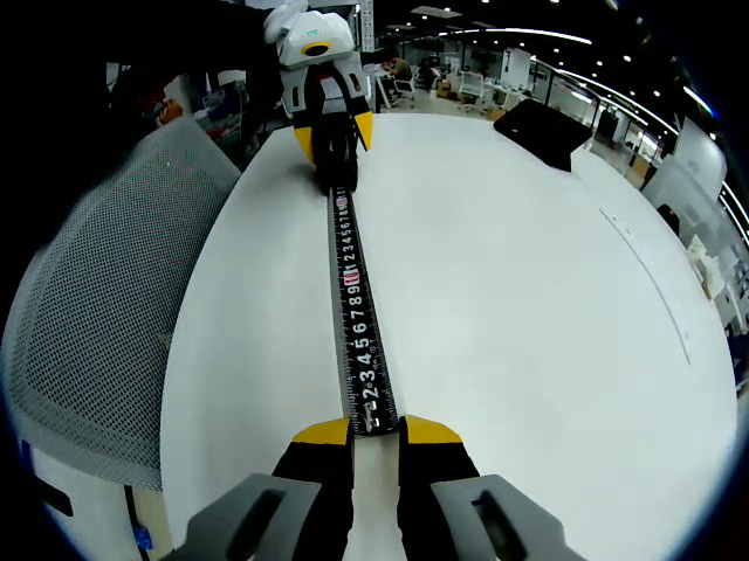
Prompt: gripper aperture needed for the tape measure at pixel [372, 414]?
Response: 26 millimetres

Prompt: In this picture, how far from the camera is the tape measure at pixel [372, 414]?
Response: 118 millimetres

